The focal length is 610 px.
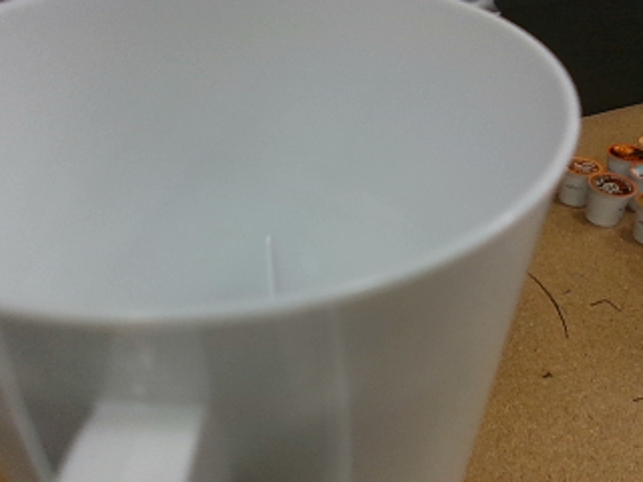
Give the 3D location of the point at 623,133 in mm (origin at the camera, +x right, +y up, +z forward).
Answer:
(413, 151, 875)

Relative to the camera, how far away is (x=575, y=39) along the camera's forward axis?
2.813 feet

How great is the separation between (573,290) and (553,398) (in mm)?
146

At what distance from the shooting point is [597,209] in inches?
26.38

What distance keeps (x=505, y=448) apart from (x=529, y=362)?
0.305 ft

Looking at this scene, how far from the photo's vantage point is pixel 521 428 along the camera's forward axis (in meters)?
0.447

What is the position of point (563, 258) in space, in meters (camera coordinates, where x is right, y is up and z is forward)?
(0.235, -0.018, 0.628)

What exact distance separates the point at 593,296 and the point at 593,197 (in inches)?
5.58

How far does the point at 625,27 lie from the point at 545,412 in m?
0.657

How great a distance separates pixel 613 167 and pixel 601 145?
0.130 m

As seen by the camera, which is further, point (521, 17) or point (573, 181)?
point (521, 17)

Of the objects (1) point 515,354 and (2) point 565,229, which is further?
(2) point 565,229

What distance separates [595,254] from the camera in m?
0.633

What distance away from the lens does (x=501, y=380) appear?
0.485 meters

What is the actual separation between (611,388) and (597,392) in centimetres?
1.4

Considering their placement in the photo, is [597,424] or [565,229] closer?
[597,424]

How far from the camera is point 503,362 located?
1.647 feet

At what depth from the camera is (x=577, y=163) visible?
718mm

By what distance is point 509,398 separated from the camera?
1.544 ft

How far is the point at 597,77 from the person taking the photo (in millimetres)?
910

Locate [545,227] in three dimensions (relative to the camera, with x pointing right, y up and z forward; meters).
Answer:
(0.234, 0.014, 0.675)

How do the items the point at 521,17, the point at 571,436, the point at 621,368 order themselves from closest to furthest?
the point at 571,436 → the point at 621,368 → the point at 521,17

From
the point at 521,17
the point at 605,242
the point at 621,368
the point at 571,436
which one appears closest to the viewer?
the point at 571,436
